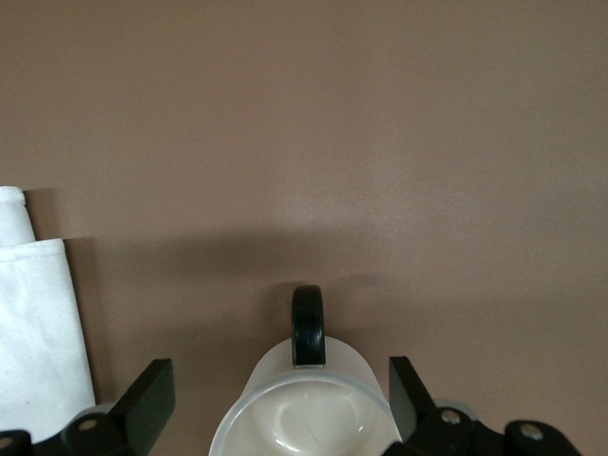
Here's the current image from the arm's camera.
- Pick the nearer of point column 446, row 337 and point column 254, row 378.
- point column 254, row 378
- From point column 474, row 264, how far is point column 85, row 250?
- 27 cm
- From this vantage point, how far off is point column 367, row 352?
- 25 cm
- So how far is point column 254, row 378 from point column 367, row 352?
- 9 cm
- What is the Euclidean distance between point column 34, row 385 and point column 325, row 58?
- 30 cm
- Range to point column 474, row 264?
- 25 cm
- How far off is point column 325, row 58 from whoever took this picture?
- 25 cm
